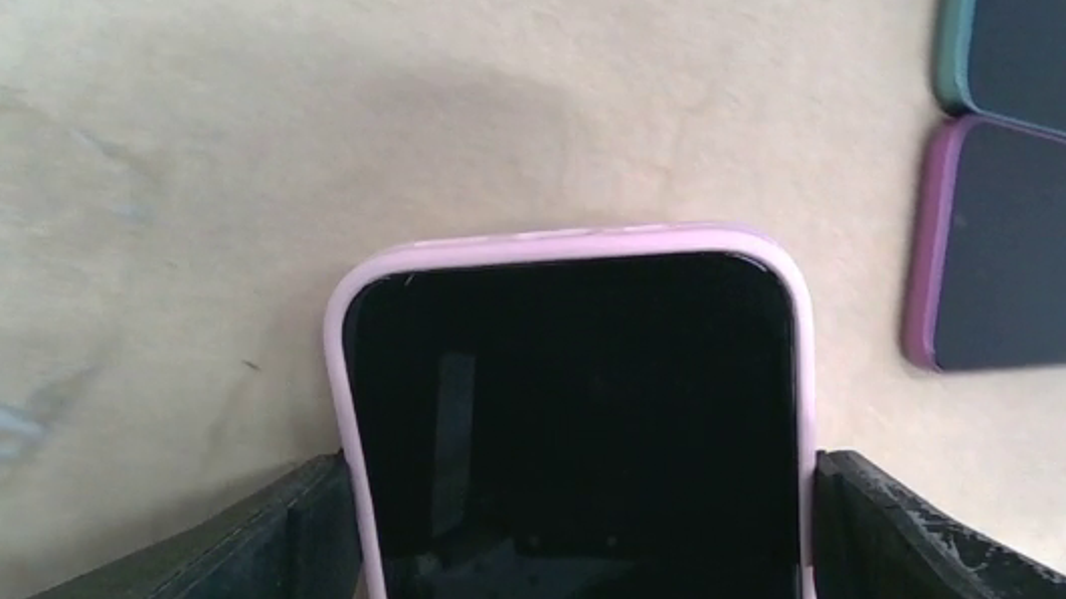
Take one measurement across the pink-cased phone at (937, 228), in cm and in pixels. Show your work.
Physical size ≈ 6.6 cm
Edges: (917, 365), (953, 120)
Size in the image = √((953 - 917)² + (365 - 120)²) = 248 px
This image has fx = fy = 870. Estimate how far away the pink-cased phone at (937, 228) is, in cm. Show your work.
Distance = focal length × physical size / size in the image = 870 × 6.6 / 248 = 23.2 cm
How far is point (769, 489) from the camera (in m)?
0.138
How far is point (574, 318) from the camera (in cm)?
13.0
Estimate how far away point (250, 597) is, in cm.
9.7
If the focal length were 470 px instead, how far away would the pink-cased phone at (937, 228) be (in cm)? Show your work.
Distance = focal length × physical size / size in the image = 470 × 6.6 / 248 = 12.5 cm
